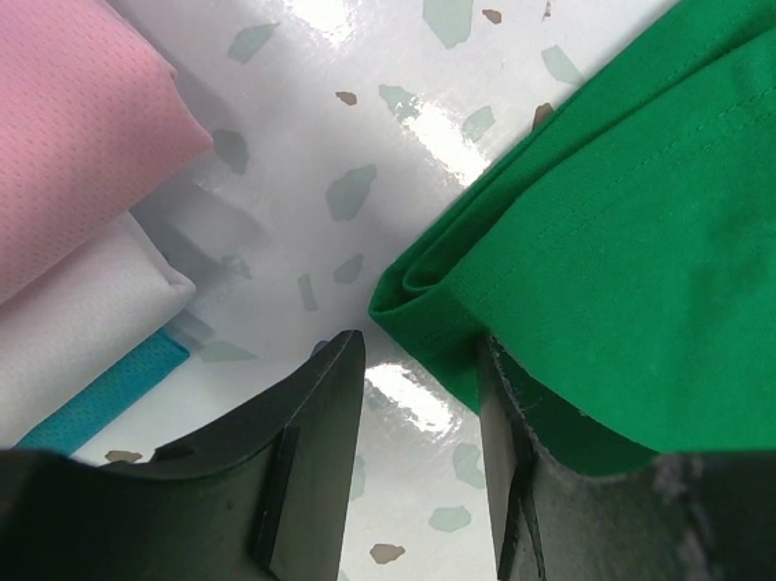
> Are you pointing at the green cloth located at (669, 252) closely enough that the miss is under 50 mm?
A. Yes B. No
B
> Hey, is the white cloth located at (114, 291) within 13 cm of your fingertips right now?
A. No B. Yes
B
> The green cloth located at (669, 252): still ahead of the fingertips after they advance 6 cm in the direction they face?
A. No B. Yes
A
